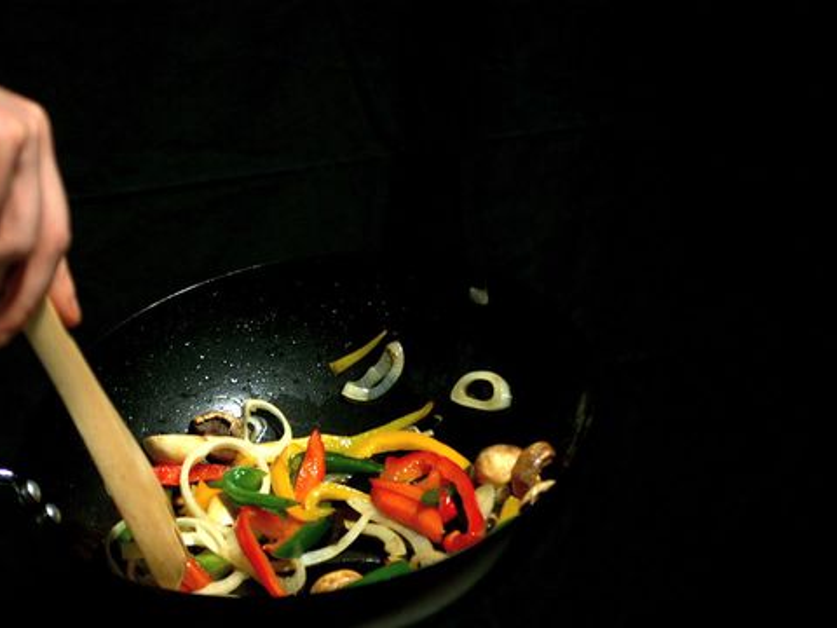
The range from the camera to the yellow bell pepper strip at (365, 435) is 102.9cm.
